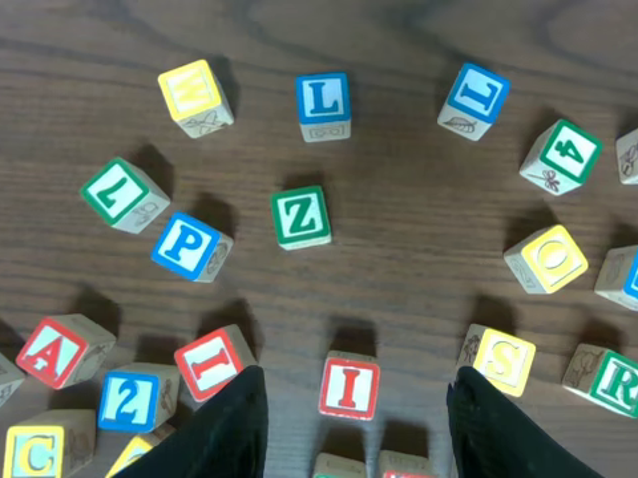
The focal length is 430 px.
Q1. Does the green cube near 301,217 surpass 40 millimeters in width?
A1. no

